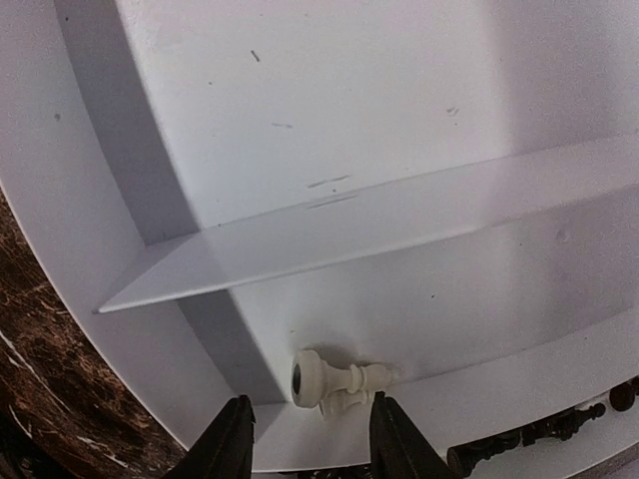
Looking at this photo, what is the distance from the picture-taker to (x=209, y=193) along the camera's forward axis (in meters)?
0.09

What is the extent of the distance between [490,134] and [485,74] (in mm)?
16

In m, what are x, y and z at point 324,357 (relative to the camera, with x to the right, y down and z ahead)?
(0.005, 0.041, 0.114)

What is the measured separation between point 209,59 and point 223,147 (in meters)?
0.02

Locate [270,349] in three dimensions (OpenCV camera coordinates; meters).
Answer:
(-0.014, 0.038, 0.113)

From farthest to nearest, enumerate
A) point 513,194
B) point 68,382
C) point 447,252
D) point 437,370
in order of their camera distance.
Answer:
point 68,382 > point 437,370 > point 447,252 > point 513,194

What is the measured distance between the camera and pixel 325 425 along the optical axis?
110mm

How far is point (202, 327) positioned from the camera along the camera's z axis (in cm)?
11.0

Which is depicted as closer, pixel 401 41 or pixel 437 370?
pixel 401 41

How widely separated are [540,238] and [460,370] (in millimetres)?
56

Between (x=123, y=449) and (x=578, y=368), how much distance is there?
25.1 cm

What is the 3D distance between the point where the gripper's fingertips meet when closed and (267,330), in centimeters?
3.1

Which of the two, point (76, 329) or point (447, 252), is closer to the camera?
point (447, 252)

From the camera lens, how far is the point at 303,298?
102 millimetres

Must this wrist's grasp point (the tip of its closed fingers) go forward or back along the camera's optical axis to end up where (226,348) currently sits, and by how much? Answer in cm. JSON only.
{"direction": "forward", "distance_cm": 2.1}

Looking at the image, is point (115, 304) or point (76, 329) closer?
point (115, 304)

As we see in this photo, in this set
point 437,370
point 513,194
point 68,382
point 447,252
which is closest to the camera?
point 513,194

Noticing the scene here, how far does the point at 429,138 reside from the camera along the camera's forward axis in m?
0.08

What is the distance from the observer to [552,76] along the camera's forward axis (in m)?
0.07

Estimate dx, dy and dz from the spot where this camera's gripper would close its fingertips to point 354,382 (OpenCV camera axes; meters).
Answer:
(0.015, -0.002, 0.018)

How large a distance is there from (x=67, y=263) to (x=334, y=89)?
0.245ft

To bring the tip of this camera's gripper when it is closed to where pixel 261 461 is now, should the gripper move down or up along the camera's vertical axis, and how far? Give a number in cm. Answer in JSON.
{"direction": "down", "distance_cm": 2.6}

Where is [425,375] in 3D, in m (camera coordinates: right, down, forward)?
(0.043, 0.051, 0.116)

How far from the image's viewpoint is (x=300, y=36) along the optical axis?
0.07 m

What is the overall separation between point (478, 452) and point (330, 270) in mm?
134

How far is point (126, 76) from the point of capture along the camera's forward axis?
0.240 ft

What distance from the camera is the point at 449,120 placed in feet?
0.25
